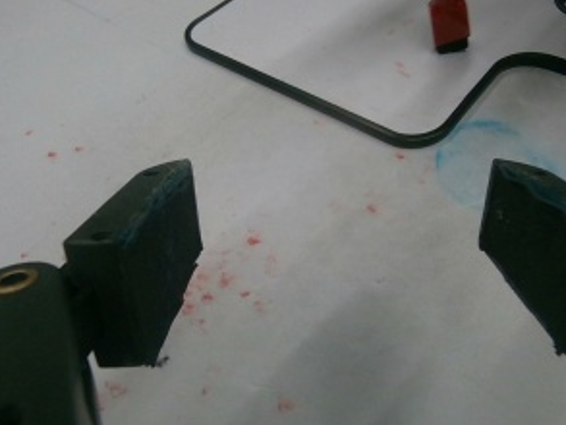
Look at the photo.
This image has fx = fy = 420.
- which one closer to camera, point 263,10 or point 447,225?
- Point 447,225 is the nearer one.
- Which sits further from the lens, point 352,286 or point 429,155?
- Point 429,155 is more distant.
- What depth would a depth sensor at the camera report for point 103,402? Answer in millimetres. A rough figure will do.
- 130 millimetres, roughly.
- Quick one: depth of point 128,167? Answer in millimetres. A rough figure will do.
- The depth is 188 millimetres.
- Tell me the distance from the viewpoint to point 300,205. Answer in millimetres. A rough figure will do.
- Depth: 162 millimetres.
